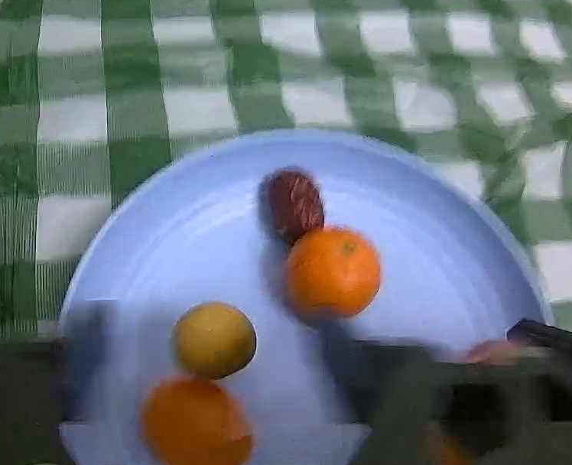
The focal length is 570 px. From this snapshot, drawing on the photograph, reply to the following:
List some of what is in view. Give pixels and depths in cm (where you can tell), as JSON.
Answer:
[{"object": "yellow-green fruit", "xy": [213, 340]}, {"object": "mandarin", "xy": [334, 271], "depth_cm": 21.6}, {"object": "light blue plate", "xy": [157, 216], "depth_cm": 22.2}, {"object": "dark date", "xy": [295, 193], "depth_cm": 23.8}]

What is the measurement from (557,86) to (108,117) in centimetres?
27.8

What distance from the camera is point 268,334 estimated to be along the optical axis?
223 mm

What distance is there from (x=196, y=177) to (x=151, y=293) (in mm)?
51

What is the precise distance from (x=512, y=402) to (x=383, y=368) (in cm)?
2.3

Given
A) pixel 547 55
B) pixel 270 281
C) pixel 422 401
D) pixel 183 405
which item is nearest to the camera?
pixel 422 401

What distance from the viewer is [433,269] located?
0.249 meters

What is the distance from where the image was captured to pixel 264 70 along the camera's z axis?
0.952ft

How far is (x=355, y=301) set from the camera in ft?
0.717

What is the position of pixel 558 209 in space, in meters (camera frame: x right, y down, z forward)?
(0.151, -0.010, 0.288)

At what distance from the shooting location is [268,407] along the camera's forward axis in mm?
211

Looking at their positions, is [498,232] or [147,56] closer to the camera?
[498,232]

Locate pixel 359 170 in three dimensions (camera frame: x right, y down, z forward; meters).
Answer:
(0.034, -0.028, 0.254)

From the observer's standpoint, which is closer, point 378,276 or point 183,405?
point 183,405

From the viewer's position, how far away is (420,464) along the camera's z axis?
68 millimetres

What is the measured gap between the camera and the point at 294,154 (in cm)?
24.8

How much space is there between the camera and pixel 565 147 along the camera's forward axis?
0.305 m

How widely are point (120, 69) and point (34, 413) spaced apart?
0.755 feet
